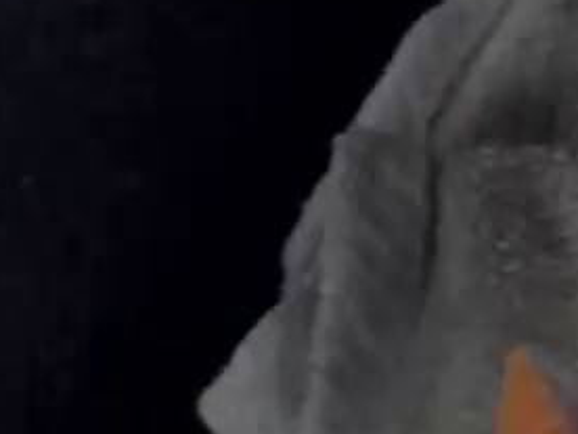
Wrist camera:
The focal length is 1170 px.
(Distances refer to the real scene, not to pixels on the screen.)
**Q: distance between the spot at pixel [57, 359] and the spot at pixel [227, 382]?**
4.8 in

**Depth estimate for the spot at pixel [227, 382], please.**
6.8 in

**From where the camera is, is the spot at pixel [57, 359] the more distant one compared to the spot at pixel [560, 95]?**
yes

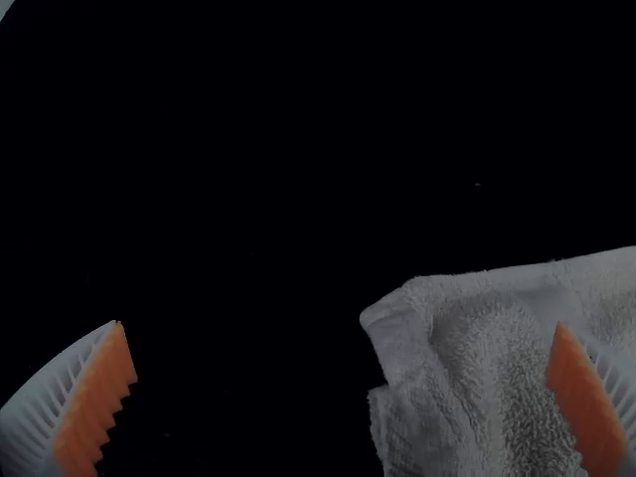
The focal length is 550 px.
**Q: distance between the spot at pixel [45, 401] and the spot at pixel [94, 432]?**
0.6 in

**Depth estimate for the spot at pixel [69, 440], please.**
3.3 in

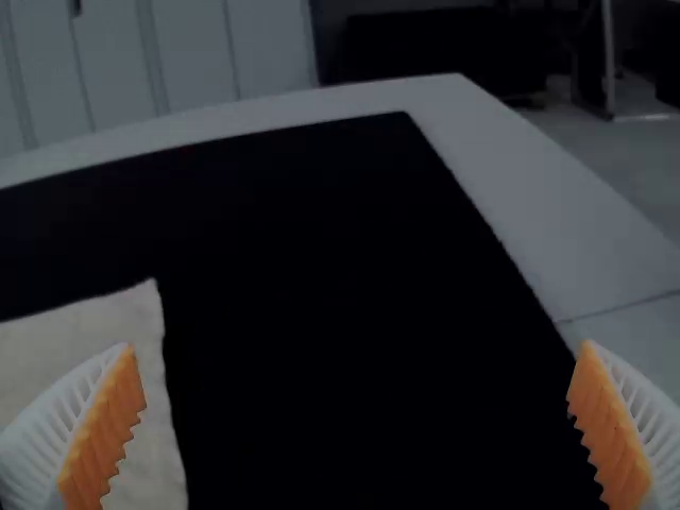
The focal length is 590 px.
**Q: distance between the spot at pixel [171, 429] and the spot at pixel [515, 207]?**
16.3 in

**Depth estimate for the spot at pixel [74, 149], please.**
38.3 in

